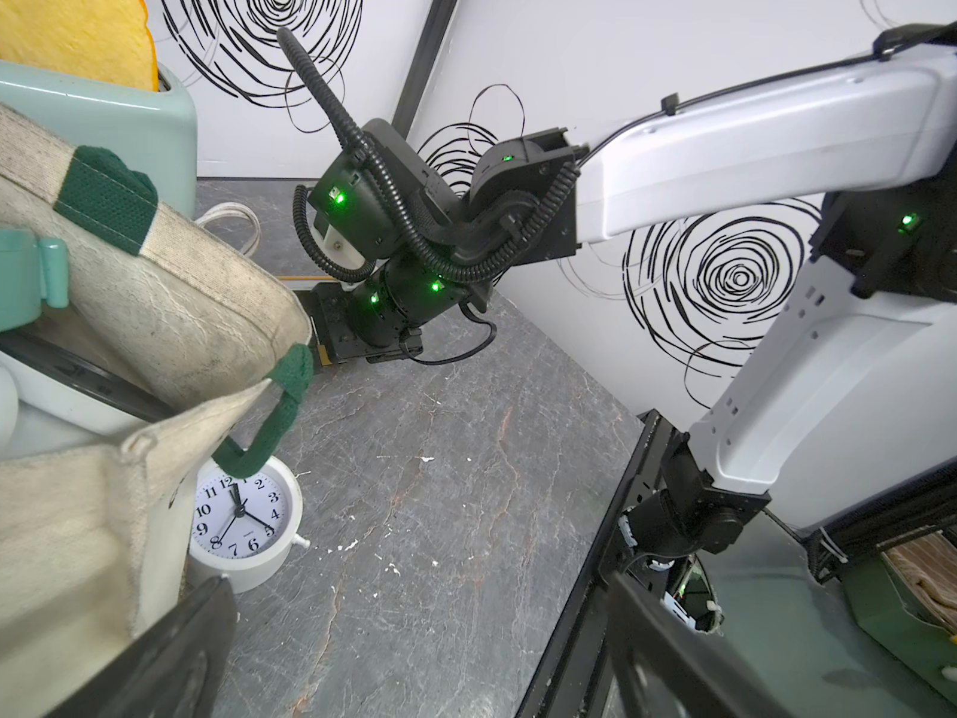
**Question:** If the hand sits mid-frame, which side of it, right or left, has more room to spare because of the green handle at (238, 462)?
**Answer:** right

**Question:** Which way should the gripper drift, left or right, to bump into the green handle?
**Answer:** left

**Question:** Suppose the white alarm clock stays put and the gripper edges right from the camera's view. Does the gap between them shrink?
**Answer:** no

